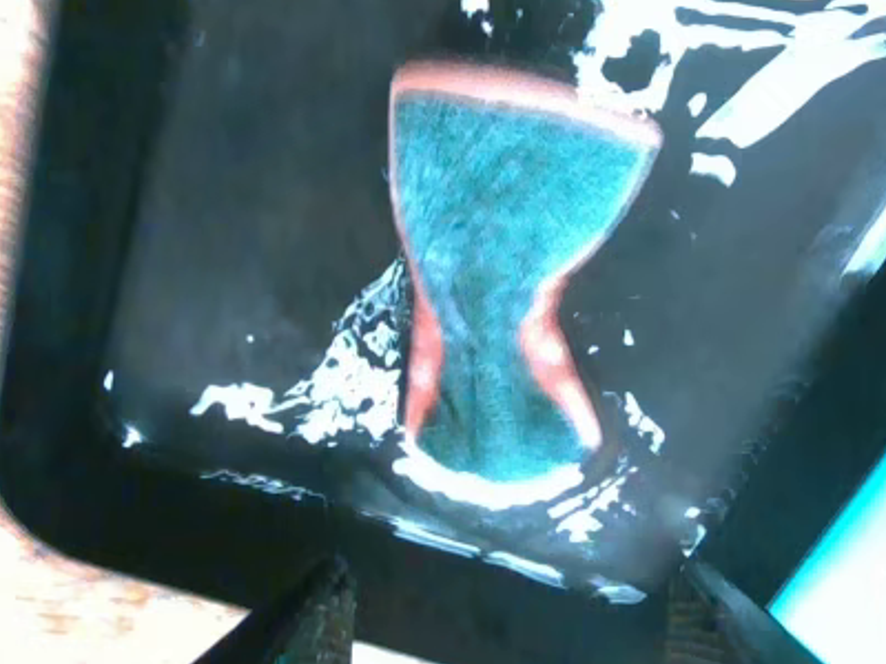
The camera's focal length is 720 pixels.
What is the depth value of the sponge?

14.4 cm

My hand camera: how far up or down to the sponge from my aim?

up by 4.1 cm

